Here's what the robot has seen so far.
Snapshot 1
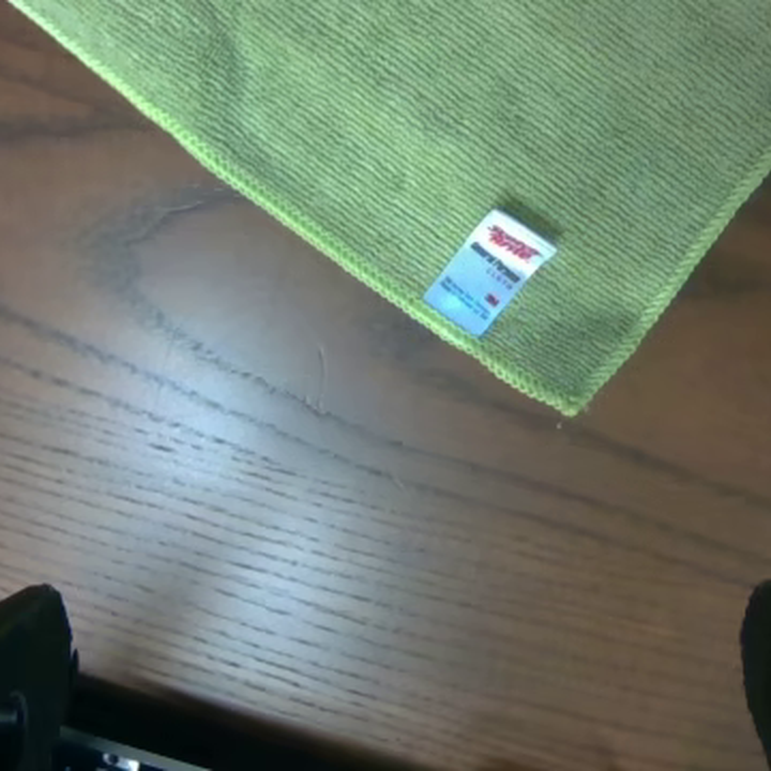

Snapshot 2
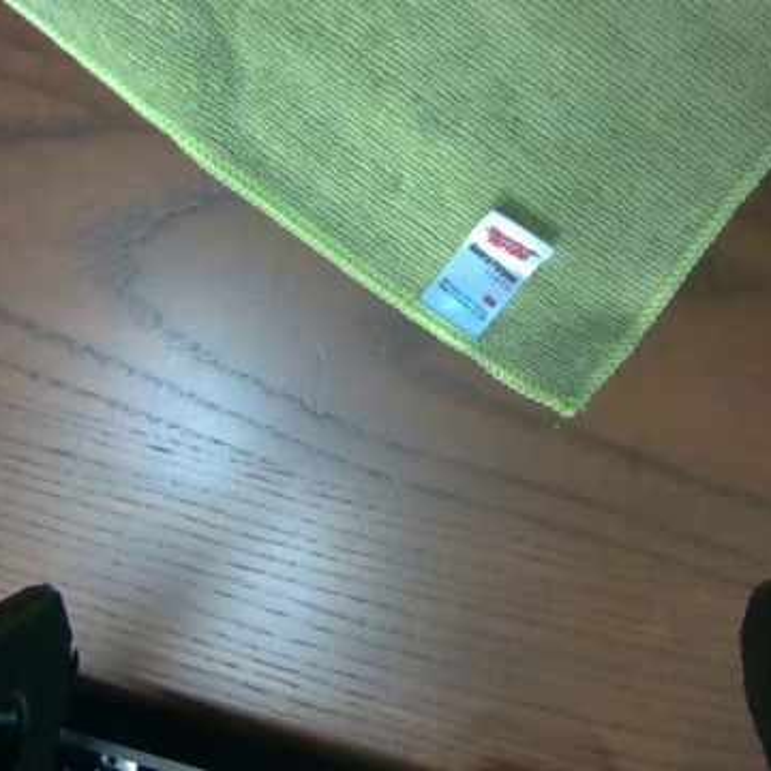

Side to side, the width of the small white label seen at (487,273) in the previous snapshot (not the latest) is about 0.8 inches.
